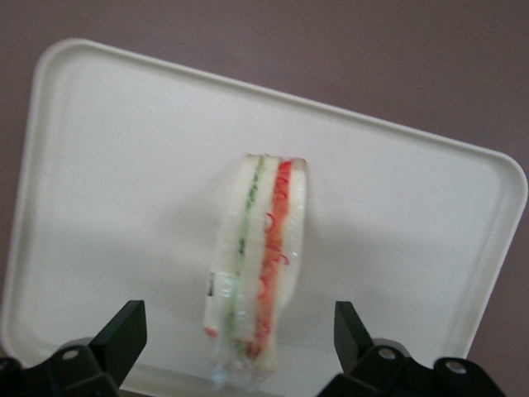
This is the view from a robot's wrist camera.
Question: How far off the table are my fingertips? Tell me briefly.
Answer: The drop is 10.0 cm.

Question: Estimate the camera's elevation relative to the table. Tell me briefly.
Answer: It's 25.3 cm up.

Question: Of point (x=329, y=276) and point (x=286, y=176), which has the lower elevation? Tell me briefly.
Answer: It's point (x=329, y=276).

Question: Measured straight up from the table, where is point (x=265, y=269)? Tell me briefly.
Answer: Its height is 5.4 cm.

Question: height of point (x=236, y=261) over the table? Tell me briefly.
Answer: Its height is 5.3 cm.

